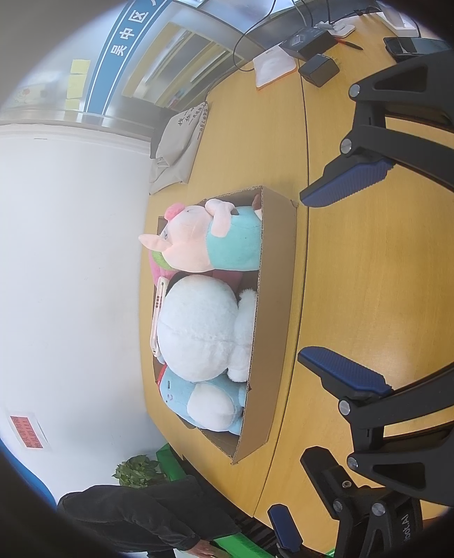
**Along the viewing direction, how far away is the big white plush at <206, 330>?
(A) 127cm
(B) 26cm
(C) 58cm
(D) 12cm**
(B) 26cm

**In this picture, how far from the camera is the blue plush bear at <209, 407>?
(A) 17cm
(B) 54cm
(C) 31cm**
(C) 31cm

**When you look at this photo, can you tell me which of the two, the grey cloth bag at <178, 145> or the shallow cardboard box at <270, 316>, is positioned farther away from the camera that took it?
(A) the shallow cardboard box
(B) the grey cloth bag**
(B) the grey cloth bag

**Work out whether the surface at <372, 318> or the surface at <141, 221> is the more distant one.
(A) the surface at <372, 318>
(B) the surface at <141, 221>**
(B) the surface at <141, 221>

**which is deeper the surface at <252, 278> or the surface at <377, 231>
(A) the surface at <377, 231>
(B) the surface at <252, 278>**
(B) the surface at <252, 278>

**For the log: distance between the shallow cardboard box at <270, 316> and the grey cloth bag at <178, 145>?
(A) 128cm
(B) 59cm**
(B) 59cm

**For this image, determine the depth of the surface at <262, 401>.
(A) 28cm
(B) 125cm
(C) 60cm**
(A) 28cm

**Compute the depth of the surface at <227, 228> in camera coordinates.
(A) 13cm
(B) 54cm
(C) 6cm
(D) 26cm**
(D) 26cm

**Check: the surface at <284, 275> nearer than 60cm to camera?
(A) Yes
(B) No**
(A) Yes

